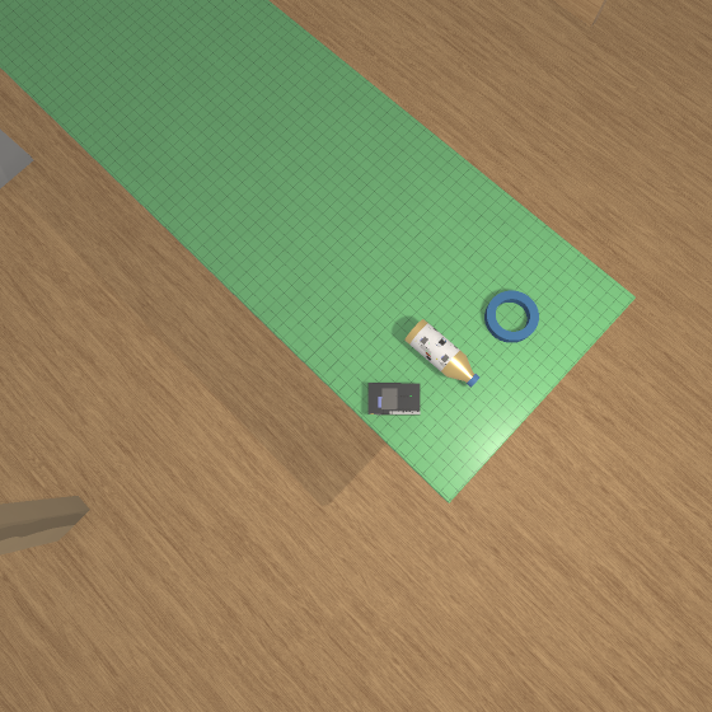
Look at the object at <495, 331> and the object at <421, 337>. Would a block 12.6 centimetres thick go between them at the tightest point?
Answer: no
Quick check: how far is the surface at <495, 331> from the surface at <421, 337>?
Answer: around 17.2 centimetres
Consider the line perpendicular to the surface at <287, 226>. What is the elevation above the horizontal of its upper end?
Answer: around 90°
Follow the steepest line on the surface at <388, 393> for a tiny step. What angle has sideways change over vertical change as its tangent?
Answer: around 90°
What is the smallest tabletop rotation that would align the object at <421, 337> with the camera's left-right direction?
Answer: around 43°
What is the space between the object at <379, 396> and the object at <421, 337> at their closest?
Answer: around 4.9 centimetres
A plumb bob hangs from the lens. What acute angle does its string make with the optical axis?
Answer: around 12°
